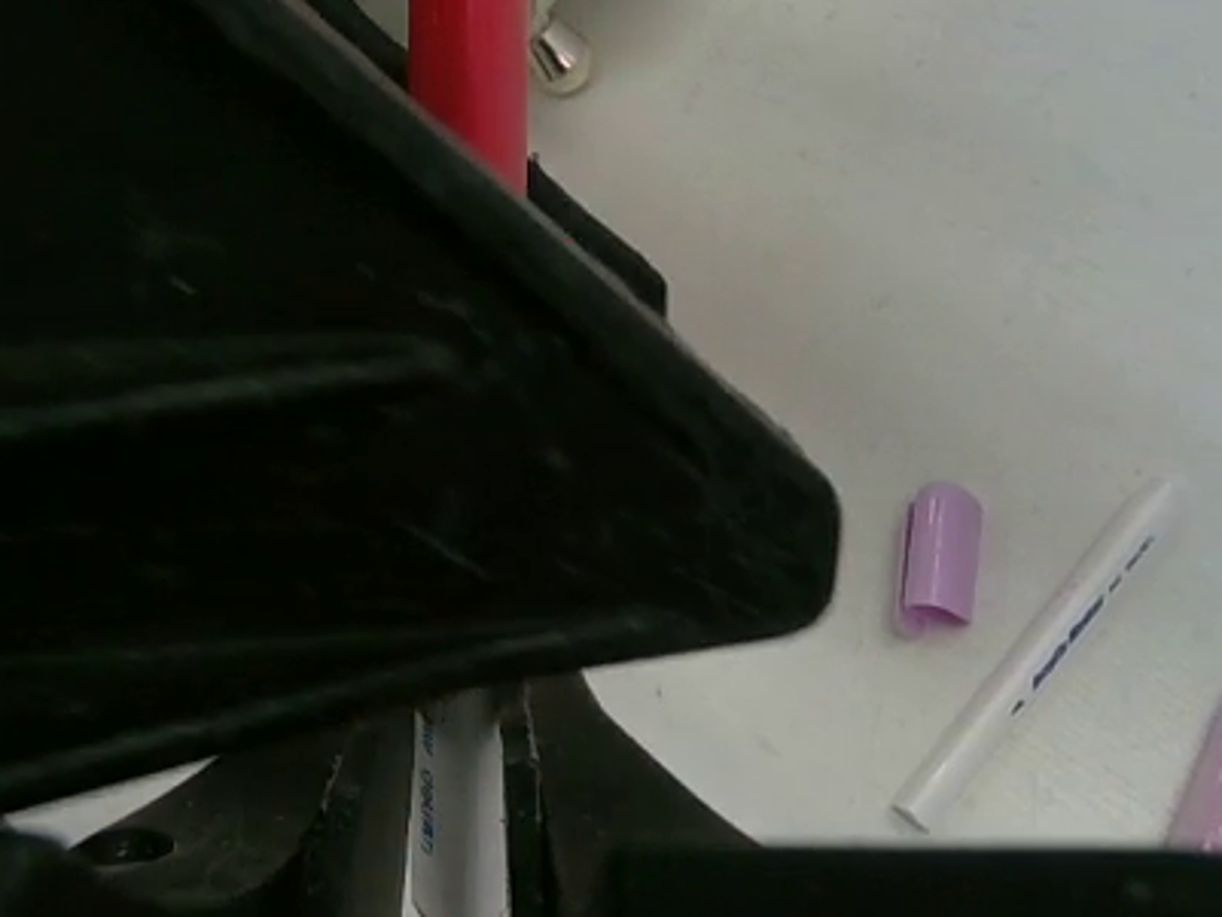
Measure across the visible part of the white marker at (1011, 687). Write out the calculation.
Real size ≈ 12.4 cm
Endpoints: (909, 818), (1172, 482)
Apparent size = sqrt((1172 - 909)^2 + (818 - 482)^2) = 427 px
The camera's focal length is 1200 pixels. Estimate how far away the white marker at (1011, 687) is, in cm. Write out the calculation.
Depth = focal length * real size / apparent size = 1200 * 12.4 / 427 = 34.8 cm
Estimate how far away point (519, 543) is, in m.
0.084
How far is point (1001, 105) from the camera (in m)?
0.414
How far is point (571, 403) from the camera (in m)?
0.081
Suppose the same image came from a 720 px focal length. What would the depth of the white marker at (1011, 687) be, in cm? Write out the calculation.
Depth = focal length * real size / apparent size = 720 * 12.4 / 427 = 20.9 cm
